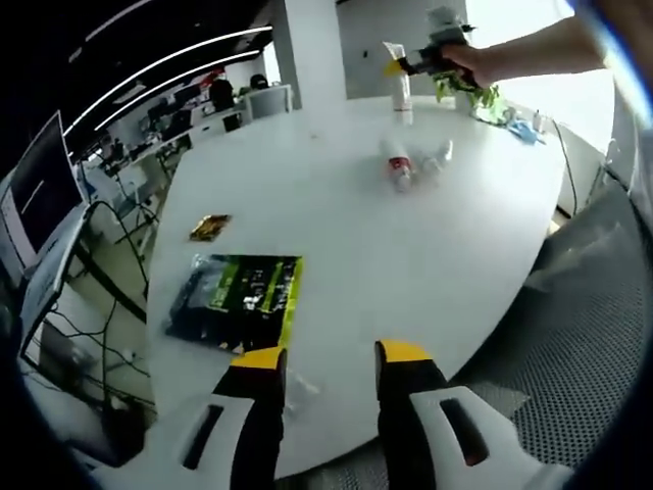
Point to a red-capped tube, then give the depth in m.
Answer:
(396, 168), 0.306 m

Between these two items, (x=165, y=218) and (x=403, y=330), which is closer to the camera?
(x=403, y=330)

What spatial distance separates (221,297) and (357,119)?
71.0cm

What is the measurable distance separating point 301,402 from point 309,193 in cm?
28.4

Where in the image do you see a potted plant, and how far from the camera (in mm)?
(478, 94), 675 mm

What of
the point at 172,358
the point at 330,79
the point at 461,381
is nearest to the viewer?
the point at 461,381

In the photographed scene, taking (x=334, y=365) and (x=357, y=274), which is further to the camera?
(x=357, y=274)

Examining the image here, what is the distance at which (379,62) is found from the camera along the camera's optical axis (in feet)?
7.318

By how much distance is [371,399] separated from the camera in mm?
129

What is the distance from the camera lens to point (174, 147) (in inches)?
115.91

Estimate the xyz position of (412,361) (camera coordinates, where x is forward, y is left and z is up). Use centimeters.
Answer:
(8.2, -3.7, -5.3)

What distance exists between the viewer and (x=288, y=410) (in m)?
0.128

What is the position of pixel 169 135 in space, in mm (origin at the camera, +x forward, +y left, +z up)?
(1631, 1738, 1186)

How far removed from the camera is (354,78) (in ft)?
8.632

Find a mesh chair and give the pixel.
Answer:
(571, 337)

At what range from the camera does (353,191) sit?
322mm

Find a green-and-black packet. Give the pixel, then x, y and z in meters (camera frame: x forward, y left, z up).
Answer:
(238, 302), at (0.201, 0.094, -0.058)

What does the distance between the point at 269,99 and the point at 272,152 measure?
1.607 meters

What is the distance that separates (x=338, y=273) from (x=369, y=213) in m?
0.102

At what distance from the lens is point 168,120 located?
3.080 metres

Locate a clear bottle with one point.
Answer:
(434, 159)

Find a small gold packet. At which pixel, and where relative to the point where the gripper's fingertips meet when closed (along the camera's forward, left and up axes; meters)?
[209, 227], offset (0.181, 0.189, 0.079)

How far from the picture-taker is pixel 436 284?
19.3cm
